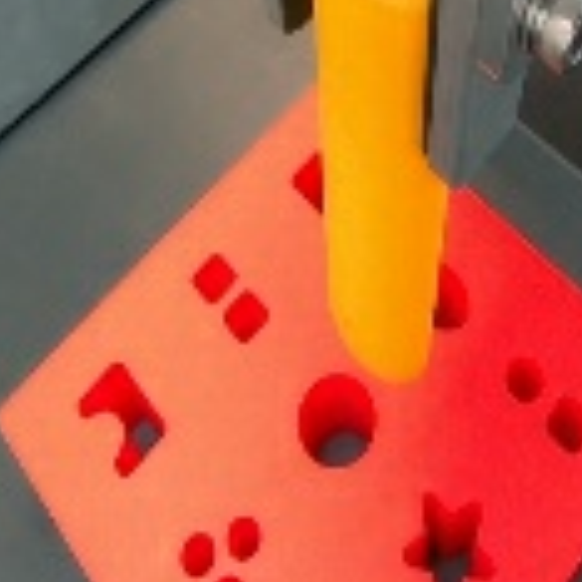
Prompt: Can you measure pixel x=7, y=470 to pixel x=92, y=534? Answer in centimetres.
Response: 9.6

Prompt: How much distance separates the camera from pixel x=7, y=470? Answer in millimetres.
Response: 420

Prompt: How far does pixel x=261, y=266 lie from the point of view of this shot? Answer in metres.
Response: 0.391

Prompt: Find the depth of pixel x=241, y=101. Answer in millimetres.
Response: 501

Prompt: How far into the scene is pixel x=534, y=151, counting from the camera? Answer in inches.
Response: 18.0

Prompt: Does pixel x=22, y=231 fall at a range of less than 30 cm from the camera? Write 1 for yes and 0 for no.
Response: 0

